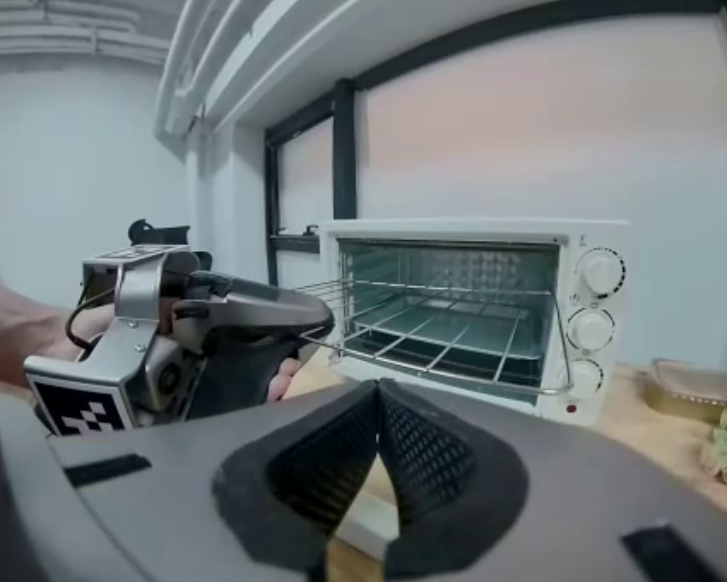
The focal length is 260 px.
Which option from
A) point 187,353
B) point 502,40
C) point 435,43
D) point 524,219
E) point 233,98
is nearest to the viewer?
point 187,353

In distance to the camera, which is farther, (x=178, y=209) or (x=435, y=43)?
(x=178, y=209)

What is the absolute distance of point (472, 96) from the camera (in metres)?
0.745

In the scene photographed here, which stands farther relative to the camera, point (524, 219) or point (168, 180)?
point (168, 180)

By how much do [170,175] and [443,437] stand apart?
2.956 metres

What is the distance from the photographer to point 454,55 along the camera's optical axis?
2.409 feet

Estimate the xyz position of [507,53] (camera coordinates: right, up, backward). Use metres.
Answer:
(0.507, 0.829, -0.602)

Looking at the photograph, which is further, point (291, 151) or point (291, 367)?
point (291, 151)

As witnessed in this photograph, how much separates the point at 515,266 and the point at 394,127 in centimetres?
90.7

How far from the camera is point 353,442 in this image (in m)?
0.094

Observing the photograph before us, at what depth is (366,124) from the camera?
112.0 cm

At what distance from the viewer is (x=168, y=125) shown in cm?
177.1

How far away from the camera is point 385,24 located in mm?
666

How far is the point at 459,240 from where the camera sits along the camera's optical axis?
292mm

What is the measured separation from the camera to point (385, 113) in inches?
40.54

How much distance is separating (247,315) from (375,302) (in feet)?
1.202

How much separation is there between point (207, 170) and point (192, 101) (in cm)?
66.7

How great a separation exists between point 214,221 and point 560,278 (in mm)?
2425

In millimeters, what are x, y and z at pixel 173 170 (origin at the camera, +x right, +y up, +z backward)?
(-1876, 1107, -2038)

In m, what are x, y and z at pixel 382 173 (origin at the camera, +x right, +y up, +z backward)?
(0.085, 0.549, -1.124)

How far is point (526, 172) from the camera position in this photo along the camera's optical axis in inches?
27.58

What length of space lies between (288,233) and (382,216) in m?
0.908

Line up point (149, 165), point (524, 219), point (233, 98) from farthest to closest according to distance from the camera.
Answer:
point (149, 165), point (233, 98), point (524, 219)
